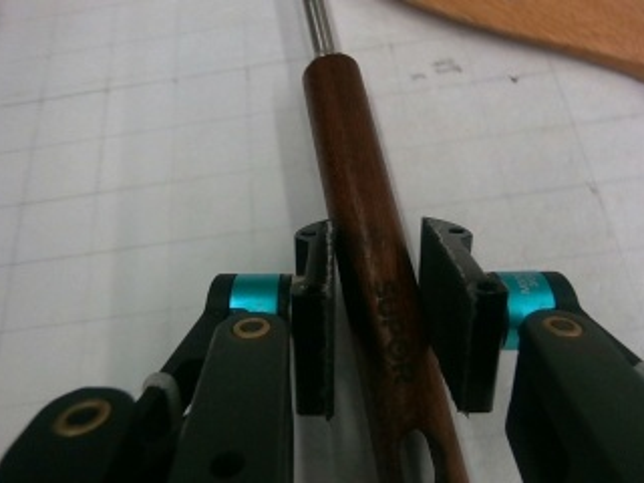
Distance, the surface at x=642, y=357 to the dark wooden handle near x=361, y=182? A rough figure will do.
8 cm
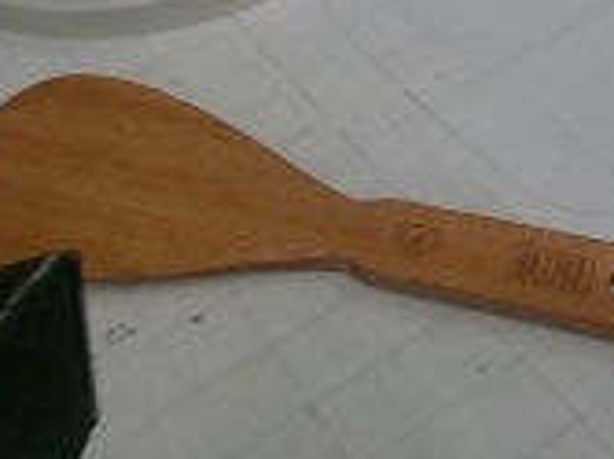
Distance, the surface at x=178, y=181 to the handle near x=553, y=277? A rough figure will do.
11 cm
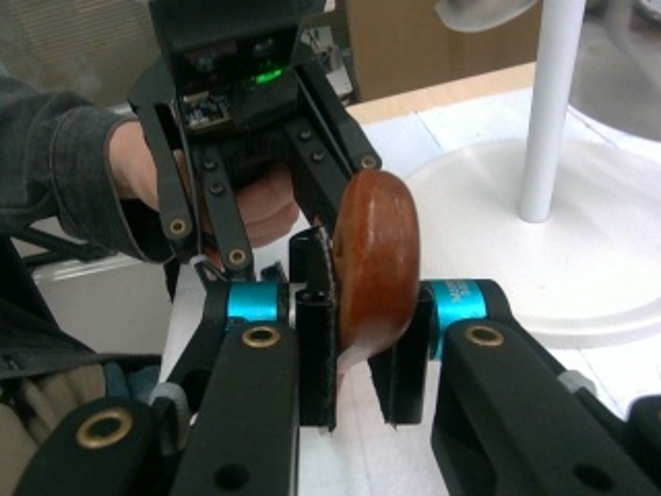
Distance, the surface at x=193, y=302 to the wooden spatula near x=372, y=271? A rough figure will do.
28 cm
